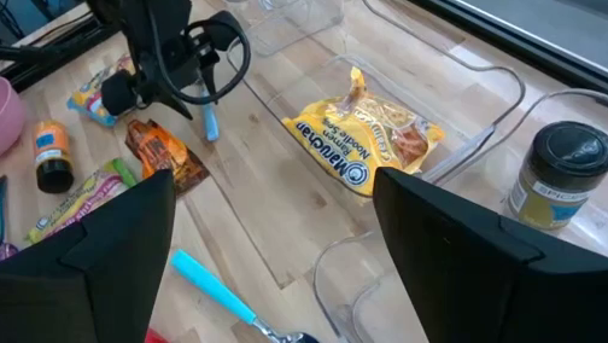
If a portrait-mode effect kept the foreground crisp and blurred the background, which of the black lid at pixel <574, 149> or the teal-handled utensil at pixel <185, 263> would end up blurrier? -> the teal-handled utensil
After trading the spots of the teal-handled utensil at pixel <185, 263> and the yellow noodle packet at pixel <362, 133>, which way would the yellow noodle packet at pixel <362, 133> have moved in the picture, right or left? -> left
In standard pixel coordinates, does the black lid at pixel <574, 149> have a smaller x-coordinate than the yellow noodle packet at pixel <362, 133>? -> no
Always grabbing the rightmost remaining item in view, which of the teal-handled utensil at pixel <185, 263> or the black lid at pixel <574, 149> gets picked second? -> the teal-handled utensil
